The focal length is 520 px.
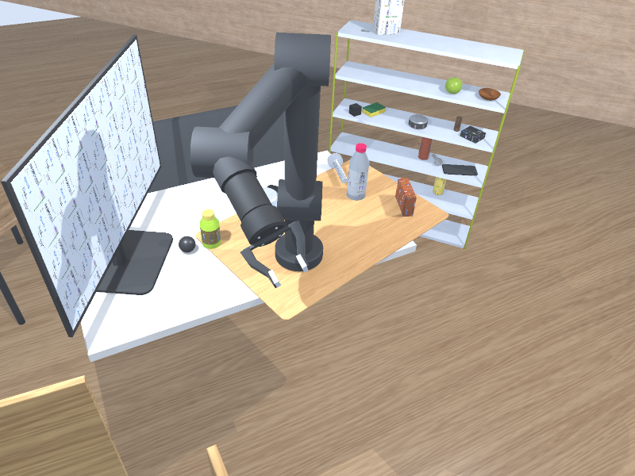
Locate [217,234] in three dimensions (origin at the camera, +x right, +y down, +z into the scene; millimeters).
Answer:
(-257, -9, 1342)

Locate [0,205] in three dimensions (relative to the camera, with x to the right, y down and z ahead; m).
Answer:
(-1.238, -0.125, 2.048)

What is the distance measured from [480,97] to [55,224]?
1831 millimetres

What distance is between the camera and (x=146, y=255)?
1.326 meters

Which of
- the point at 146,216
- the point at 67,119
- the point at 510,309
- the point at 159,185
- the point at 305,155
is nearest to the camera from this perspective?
the point at 67,119

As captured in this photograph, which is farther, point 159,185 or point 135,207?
point 159,185

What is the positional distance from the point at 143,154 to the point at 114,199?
202 mm

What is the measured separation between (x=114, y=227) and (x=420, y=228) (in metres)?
0.792

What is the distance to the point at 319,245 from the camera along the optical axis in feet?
4.385

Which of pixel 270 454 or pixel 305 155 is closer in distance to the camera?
pixel 305 155

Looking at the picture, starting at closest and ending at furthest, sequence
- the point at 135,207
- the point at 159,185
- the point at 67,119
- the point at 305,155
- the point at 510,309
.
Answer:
the point at 67,119 < the point at 305,155 < the point at 135,207 < the point at 159,185 < the point at 510,309

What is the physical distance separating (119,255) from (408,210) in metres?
0.775

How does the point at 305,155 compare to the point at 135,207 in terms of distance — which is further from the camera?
the point at 135,207

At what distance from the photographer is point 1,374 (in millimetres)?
2008

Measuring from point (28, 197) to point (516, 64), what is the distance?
1.816 m

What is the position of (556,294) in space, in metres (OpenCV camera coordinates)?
(1.110, 0.264, 2.441)

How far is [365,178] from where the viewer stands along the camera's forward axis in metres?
1.501

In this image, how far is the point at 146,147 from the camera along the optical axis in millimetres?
1363

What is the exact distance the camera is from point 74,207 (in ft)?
3.294

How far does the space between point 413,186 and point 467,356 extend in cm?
93.2

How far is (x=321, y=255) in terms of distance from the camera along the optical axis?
4.330ft

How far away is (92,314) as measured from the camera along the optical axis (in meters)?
1.188

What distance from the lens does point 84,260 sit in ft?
3.486
